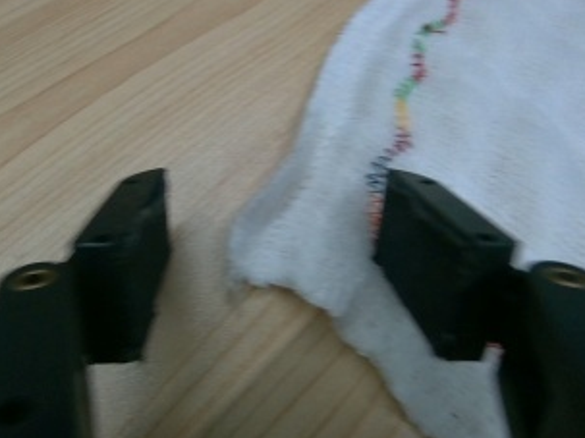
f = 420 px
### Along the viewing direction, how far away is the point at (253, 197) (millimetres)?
Around 113 millimetres.

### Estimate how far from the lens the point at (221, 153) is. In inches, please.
About 4.6 inches.

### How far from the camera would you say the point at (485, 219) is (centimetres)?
Maybe 7.9 centimetres.

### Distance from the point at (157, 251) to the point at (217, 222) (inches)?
Just about 1.1 inches.

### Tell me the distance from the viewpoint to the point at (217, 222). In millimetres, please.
Roughly 108 millimetres.

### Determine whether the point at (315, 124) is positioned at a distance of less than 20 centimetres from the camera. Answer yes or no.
Yes

